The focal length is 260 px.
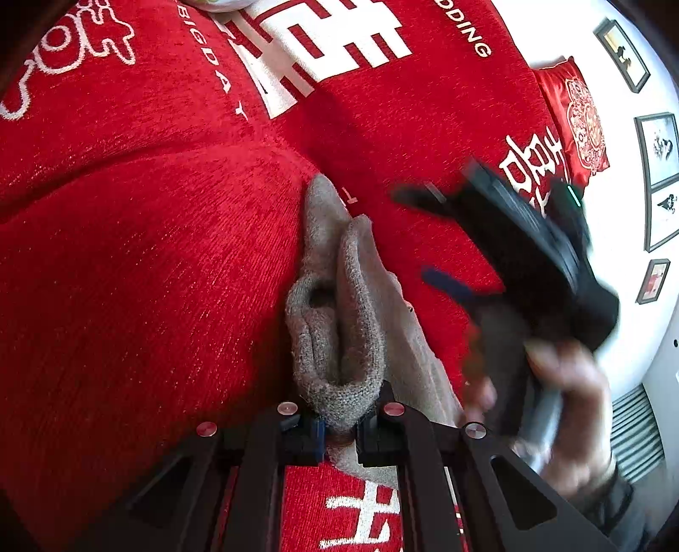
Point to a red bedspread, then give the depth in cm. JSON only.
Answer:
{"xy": [140, 272], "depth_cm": 7.5}

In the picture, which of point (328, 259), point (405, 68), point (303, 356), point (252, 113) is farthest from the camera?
point (405, 68)

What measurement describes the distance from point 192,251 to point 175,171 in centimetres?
6.1

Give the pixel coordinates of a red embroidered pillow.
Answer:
[582,123]

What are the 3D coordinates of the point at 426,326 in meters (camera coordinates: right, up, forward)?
(0.180, -0.077, 0.536)

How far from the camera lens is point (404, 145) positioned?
34.8 cm

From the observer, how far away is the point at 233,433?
6.9cm

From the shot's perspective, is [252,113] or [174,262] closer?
[174,262]

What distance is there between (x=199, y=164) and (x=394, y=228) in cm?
33.7

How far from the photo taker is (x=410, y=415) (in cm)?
7.6

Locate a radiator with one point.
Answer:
(637, 433)

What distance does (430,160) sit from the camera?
36.1 cm

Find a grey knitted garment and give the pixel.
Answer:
(340,336)

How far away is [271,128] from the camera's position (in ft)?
1.058

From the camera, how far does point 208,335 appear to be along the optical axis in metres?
0.089

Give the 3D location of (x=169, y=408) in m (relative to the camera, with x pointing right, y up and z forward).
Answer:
(-0.055, -0.038, 0.064)

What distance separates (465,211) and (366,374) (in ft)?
0.316

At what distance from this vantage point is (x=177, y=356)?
0.244 feet

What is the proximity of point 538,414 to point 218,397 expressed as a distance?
5.95 inches

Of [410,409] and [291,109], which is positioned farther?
[291,109]

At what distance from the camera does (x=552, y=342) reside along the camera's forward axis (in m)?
0.103
